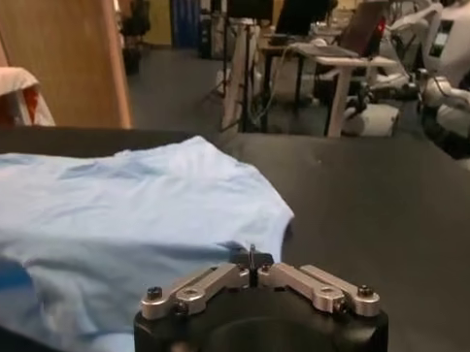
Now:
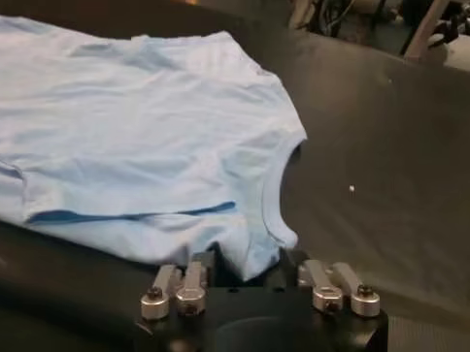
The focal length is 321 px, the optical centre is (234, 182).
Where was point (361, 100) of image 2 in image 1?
[298, 186]
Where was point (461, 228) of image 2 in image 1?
[437, 300]
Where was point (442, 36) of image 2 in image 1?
[354, 109]
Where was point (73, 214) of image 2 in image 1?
out of view
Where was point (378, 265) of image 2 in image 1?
out of view
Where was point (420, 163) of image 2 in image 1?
[373, 237]
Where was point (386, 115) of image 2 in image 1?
[325, 196]
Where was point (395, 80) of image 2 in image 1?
[325, 160]
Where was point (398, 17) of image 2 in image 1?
[314, 100]
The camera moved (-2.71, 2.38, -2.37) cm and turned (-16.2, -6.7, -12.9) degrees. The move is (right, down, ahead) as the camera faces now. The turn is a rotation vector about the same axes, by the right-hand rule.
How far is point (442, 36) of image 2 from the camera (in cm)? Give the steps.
In image 1: (354, 109)
Lens distortion: small
Without the rotation = (354, 109) rotated by (16.2, 6.7, 12.9) degrees = (441, 37)
Shift in x = 441 - 442 = -1 px, too small to triangulate
Depth ≈ 169.9 cm
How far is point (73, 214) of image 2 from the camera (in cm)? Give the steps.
In image 1: out of view, so can't triangulate
Depth ≈ 26.5 cm
